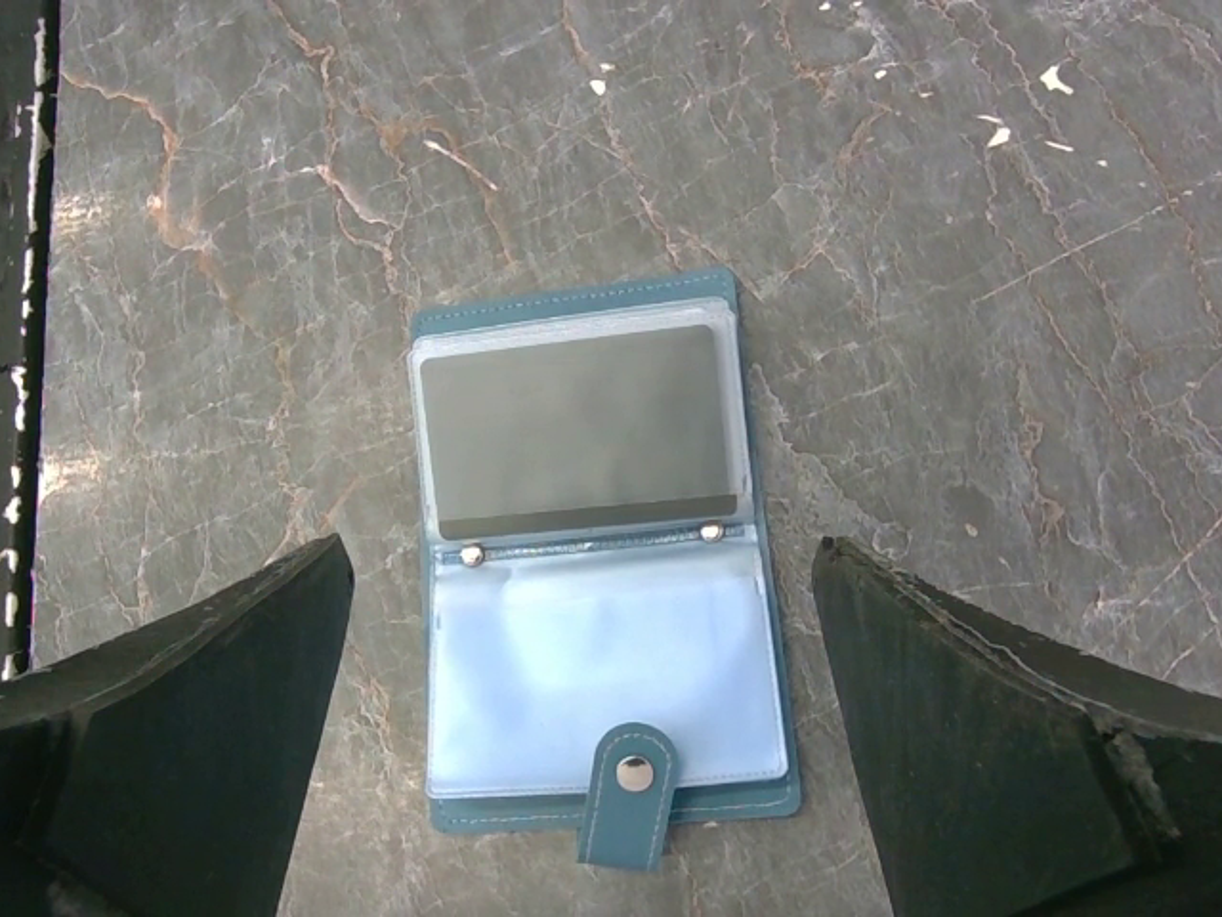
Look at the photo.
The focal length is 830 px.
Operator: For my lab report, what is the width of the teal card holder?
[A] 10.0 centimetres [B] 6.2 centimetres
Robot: [A]
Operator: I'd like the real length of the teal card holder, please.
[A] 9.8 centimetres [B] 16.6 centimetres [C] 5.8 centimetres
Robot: [B]
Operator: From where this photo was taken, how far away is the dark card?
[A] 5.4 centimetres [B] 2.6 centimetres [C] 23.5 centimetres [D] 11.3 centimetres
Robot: [C]
